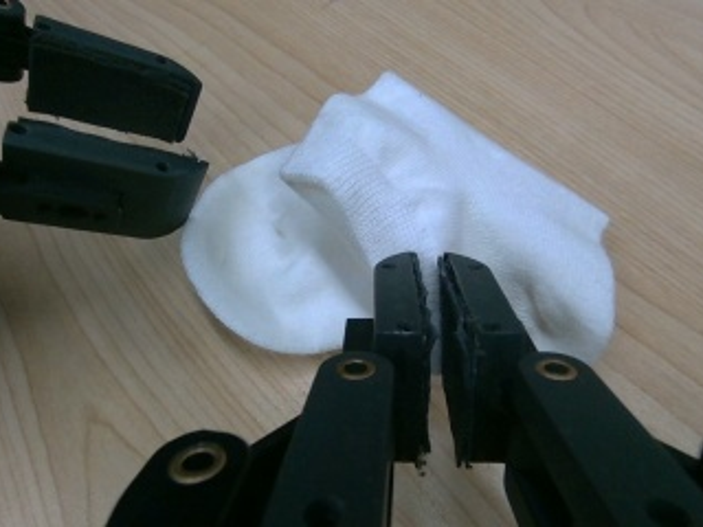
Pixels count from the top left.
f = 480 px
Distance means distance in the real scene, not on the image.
the point at (86,238) distance from the point at (95,244): 0.005 metres
lens-to-point at (95,20) distance: 0.249 metres
deeper of the point at (73,332) and the point at (23,126): the point at (73,332)
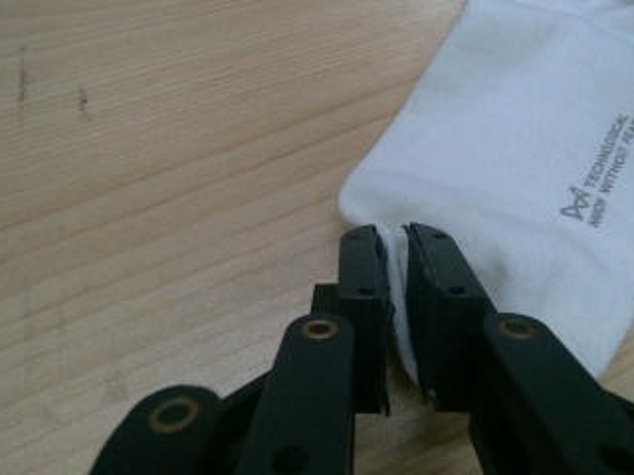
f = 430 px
the point at (466,331) distance from the point at (528,34): 0.106 metres
lens-to-point at (60,394) distance: 0.108 metres
deeper of the point at (415,361) and the point at (476,92): the point at (476,92)
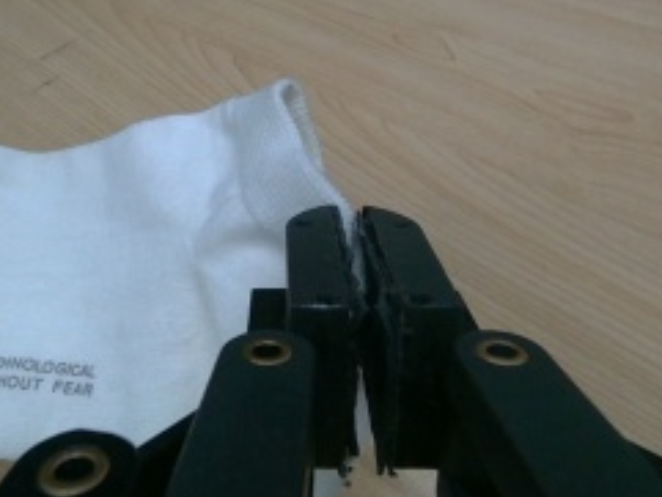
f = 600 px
the point at (122,1) distance from the point at (383,61): 0.149 metres
lens-to-point at (155,37) distance: 0.278 metres
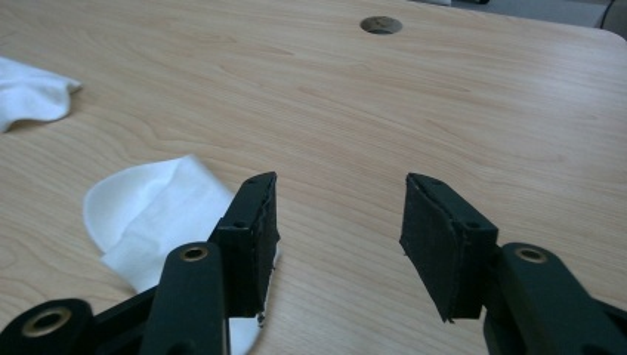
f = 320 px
the point at (371,169) distance from the point at (27,213): 0.228 metres
lens-to-point at (27,213) distance: 0.206 metres
